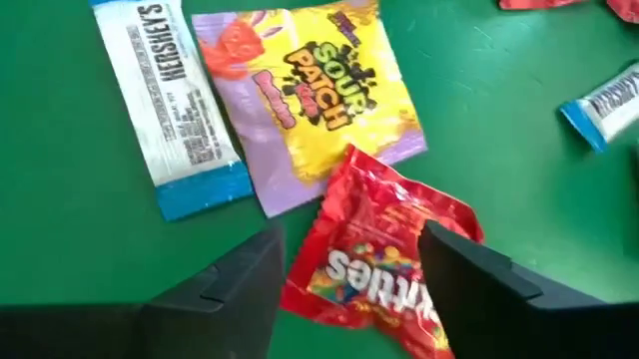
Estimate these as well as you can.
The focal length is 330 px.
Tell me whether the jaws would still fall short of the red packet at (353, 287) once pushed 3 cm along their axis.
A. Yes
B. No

B. No

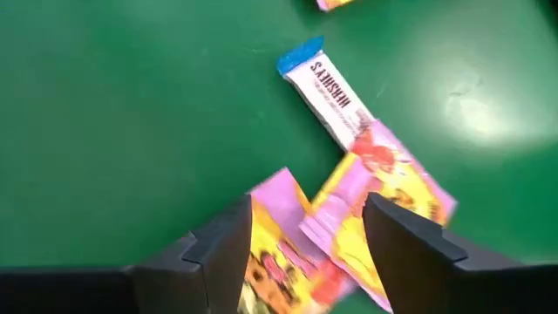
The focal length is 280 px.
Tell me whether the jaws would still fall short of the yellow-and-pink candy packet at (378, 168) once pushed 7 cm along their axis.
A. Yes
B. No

B. No

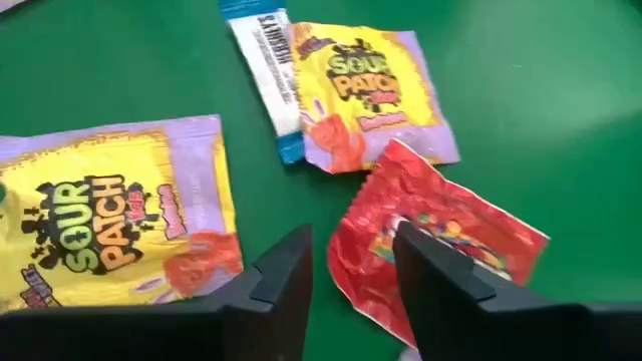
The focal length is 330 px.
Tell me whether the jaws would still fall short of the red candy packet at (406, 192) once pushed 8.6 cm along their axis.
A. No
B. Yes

A. No

